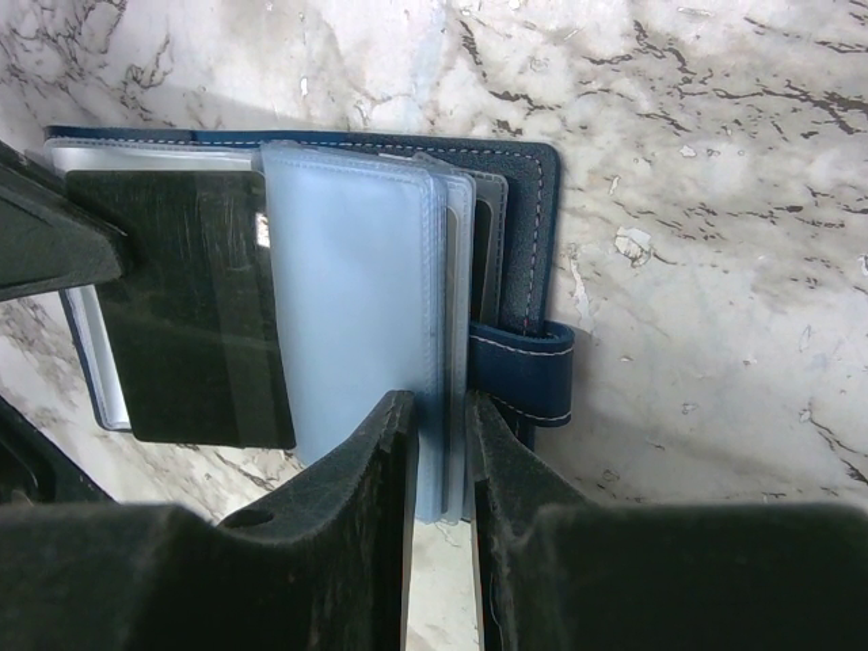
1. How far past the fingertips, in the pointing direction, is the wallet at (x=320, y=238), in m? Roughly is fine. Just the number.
0.03
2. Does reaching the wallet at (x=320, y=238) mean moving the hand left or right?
left
